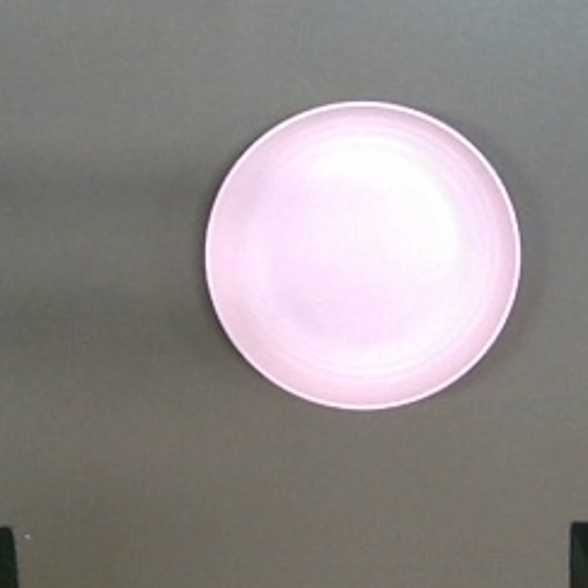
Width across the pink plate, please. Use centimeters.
19.8 cm
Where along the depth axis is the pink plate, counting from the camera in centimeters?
59.9 cm
